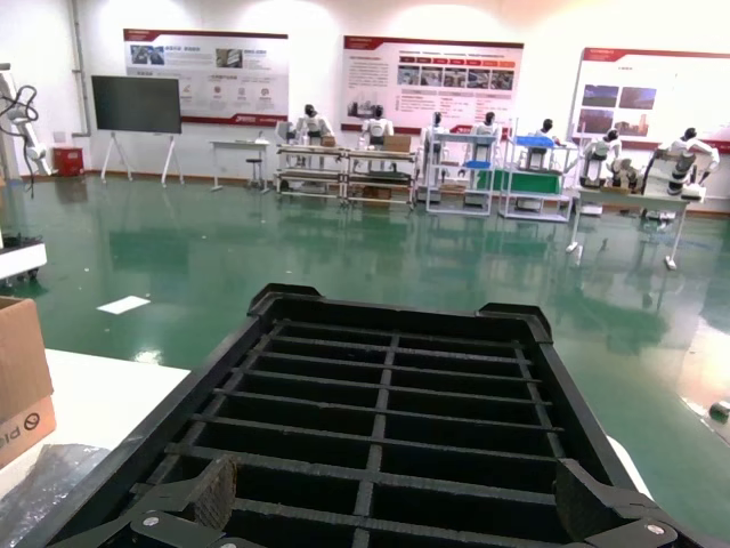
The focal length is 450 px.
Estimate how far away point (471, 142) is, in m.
5.640
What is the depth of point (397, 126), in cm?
612.3
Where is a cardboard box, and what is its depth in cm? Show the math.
Position in the image: (26, 388)
Edges: (27, 299), (27, 449)
Apparent span = 449 - 299 = 150 px
Physical span: about 16.8 cm
Depth = focal length * physical span / apparent span = 450 * 16.8 / 150 = 50.4 cm
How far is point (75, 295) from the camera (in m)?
2.817
